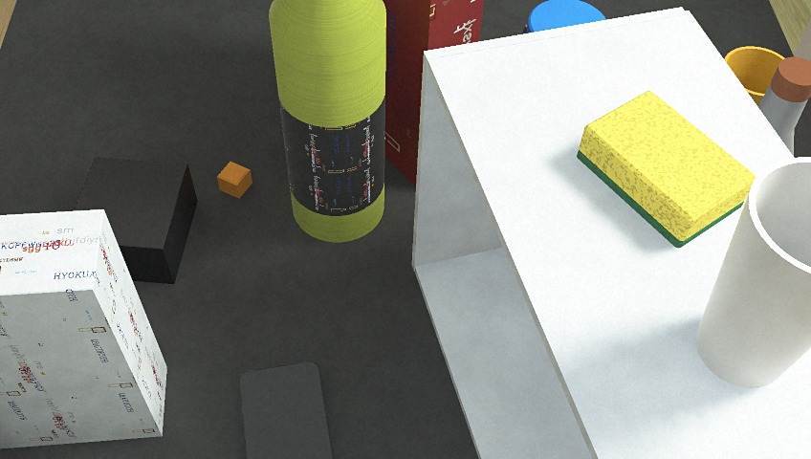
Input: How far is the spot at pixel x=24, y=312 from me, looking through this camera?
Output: 54.4 cm
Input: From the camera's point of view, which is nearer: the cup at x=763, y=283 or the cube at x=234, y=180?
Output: the cup
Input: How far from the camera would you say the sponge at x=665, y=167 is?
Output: 50.9 cm
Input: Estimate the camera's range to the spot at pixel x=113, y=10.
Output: 101.0 cm
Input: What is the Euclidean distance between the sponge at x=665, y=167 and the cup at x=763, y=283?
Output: 13.7 cm
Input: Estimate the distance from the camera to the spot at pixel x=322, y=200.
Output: 77.4 cm
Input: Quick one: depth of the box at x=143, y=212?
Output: 76.8 cm
